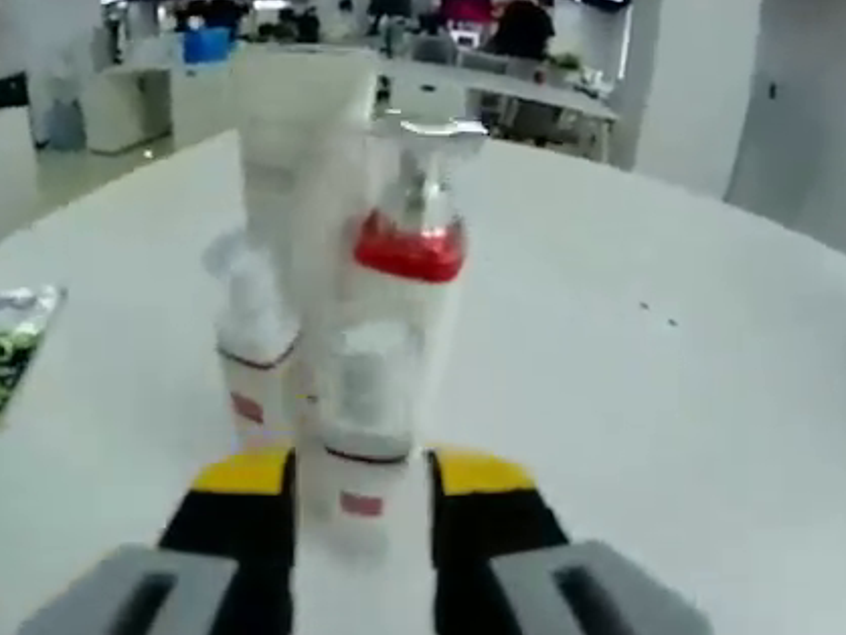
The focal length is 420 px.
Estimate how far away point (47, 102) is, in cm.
307.4
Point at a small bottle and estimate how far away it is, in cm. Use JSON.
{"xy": [260, 328], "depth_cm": 14.6}
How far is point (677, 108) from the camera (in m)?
1.789
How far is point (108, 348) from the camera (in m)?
0.254
